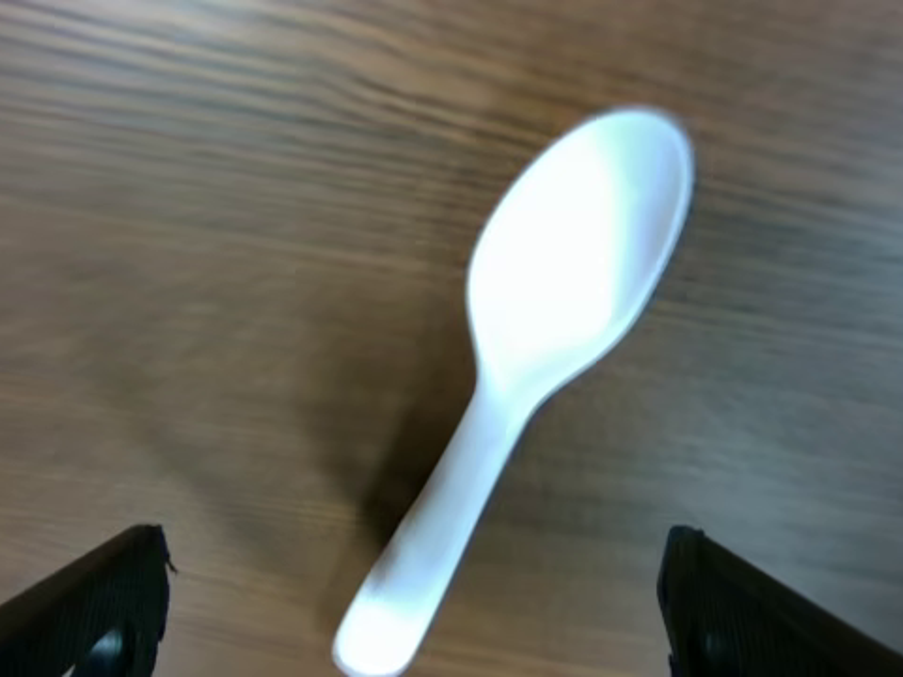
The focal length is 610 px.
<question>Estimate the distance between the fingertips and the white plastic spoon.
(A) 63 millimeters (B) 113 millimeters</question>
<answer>A</answer>
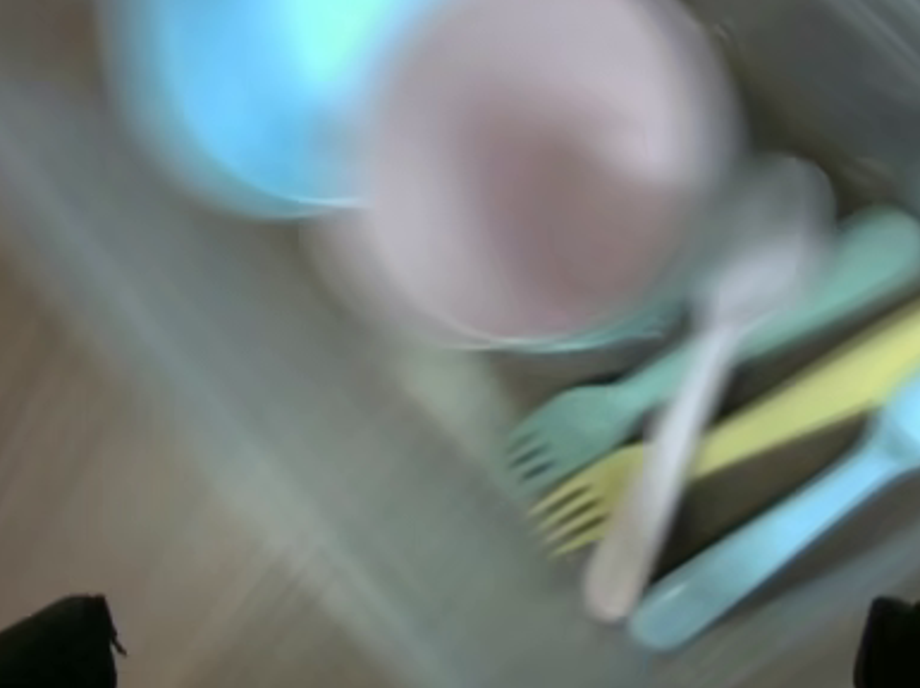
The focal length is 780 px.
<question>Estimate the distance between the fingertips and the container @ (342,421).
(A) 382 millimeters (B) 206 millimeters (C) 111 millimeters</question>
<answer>B</answer>
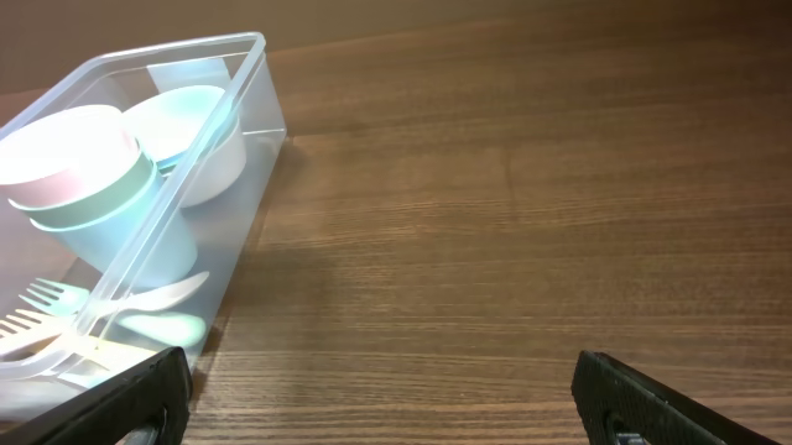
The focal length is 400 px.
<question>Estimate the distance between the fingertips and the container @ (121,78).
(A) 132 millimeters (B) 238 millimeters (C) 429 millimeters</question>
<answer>C</answer>
